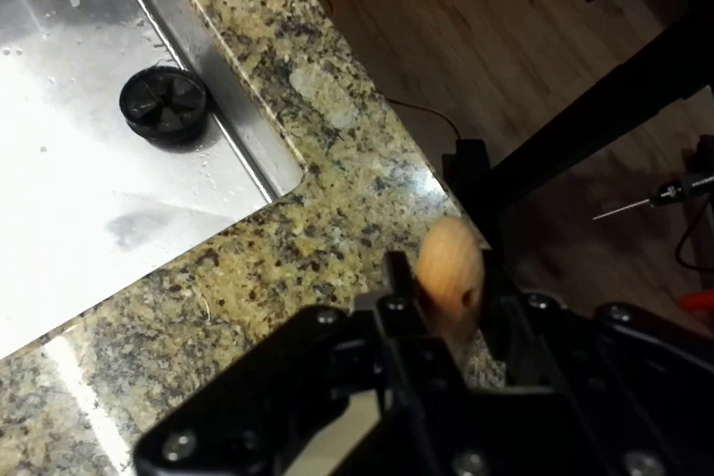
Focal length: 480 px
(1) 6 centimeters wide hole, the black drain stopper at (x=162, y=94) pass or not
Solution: No.
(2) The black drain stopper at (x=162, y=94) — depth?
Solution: 49.6 centimeters.
